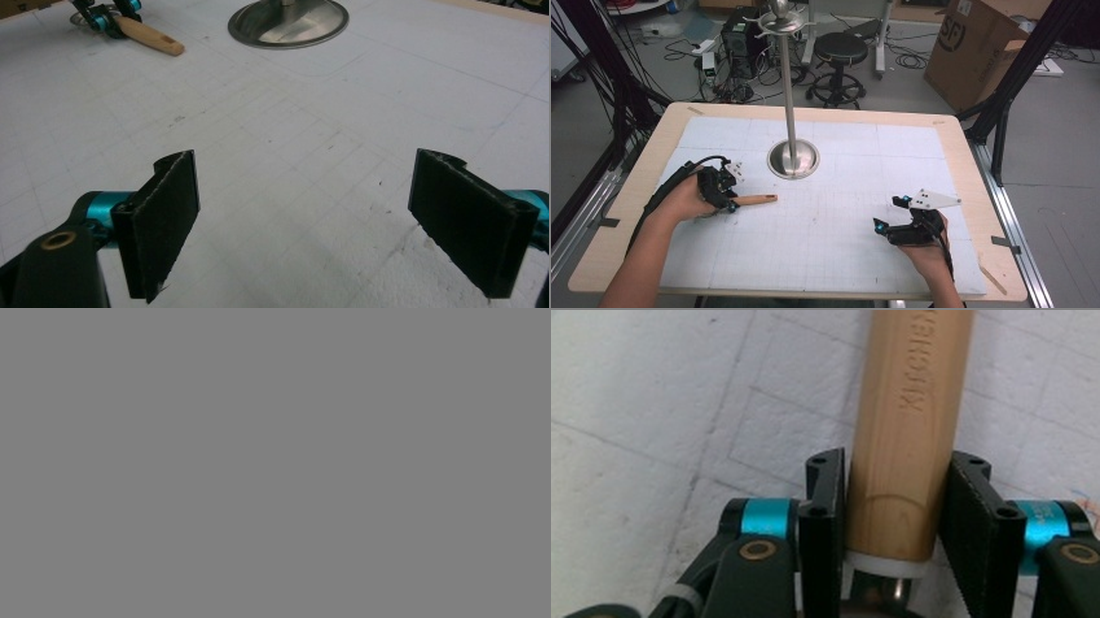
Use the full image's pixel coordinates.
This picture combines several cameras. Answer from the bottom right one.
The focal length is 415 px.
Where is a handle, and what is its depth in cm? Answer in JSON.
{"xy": [916, 378], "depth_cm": 7.8}
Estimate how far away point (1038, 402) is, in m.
0.107
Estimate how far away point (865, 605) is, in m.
0.082
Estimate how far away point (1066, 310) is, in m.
0.106
